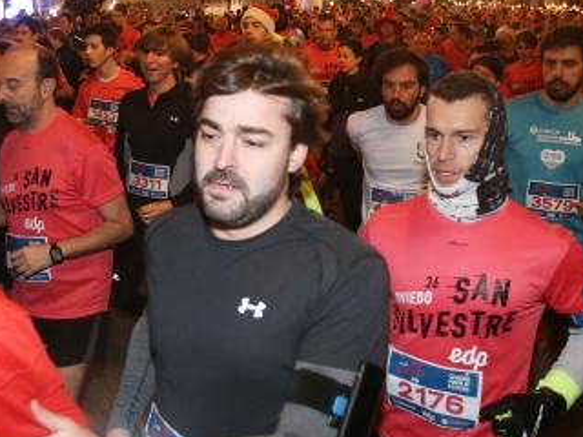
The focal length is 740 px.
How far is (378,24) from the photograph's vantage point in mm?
14740

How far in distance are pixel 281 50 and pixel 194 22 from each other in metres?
16.3

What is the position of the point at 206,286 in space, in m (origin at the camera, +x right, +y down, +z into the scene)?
(-0.26, 0.20, 2.16)

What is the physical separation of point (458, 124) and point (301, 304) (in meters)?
1.20

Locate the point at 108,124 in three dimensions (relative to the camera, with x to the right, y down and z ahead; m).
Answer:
(-1.83, -0.94, 7.11)

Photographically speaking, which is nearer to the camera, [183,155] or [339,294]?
[339,294]

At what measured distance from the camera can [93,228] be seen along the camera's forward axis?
158 inches

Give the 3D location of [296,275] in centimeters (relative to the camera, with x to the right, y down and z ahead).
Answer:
(0, 16, 207)

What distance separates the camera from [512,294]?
2.78 meters

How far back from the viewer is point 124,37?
46.9ft

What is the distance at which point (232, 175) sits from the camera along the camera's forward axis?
2.09 metres

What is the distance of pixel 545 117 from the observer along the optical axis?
5.16 m

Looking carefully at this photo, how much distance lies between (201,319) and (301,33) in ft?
48.6

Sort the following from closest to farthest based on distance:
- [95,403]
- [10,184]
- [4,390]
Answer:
[4,390] < [10,184] < [95,403]

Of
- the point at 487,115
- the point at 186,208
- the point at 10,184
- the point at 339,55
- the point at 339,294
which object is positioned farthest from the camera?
the point at 339,55

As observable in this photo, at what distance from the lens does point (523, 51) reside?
11.2 meters

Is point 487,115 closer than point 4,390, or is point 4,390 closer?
point 4,390

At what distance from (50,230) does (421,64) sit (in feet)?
9.53

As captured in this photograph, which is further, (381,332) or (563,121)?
(563,121)

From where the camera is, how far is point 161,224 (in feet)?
7.86

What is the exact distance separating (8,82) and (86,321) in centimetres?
142

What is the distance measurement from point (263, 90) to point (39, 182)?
7.41ft

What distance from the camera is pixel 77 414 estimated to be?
1.91 metres
